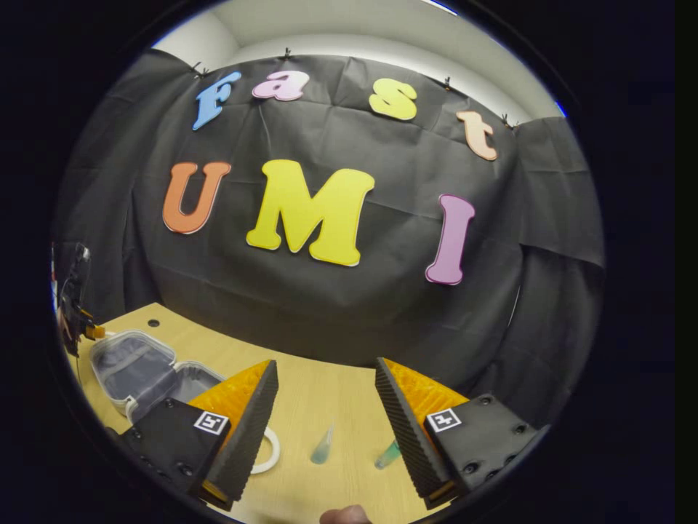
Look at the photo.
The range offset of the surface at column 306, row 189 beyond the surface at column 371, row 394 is 5 inches.
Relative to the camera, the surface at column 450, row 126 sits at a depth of 31 inches.
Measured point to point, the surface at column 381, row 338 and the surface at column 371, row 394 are 9 inches apart.
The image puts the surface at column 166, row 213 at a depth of 30 inches.
